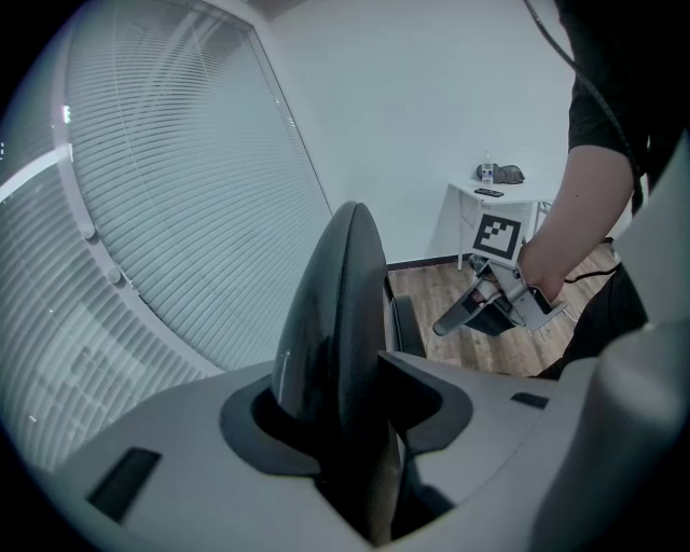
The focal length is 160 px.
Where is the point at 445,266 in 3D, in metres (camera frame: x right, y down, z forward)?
(0.968, -0.087, 1.463)

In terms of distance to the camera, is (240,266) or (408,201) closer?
(240,266)

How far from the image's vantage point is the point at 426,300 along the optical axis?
49.31 inches

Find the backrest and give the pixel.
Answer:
(340, 291)

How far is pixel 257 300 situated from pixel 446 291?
1.352 metres

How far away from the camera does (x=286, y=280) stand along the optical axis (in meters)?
0.680

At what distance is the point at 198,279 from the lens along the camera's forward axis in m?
0.355

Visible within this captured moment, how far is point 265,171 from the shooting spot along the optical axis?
2.028ft

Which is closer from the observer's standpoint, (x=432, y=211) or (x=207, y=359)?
(x=207, y=359)

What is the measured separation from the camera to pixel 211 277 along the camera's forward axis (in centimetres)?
39.2

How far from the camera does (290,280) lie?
706 mm

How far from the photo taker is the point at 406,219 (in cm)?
129.4

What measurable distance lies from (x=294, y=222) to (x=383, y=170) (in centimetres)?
80.1

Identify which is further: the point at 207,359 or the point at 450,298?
the point at 450,298

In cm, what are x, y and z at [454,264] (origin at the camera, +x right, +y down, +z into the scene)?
(105.2, -10.9, 143.6)

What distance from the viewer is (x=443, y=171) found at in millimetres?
996

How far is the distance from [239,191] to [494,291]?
29.63 inches

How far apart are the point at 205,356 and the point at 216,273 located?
0.779ft
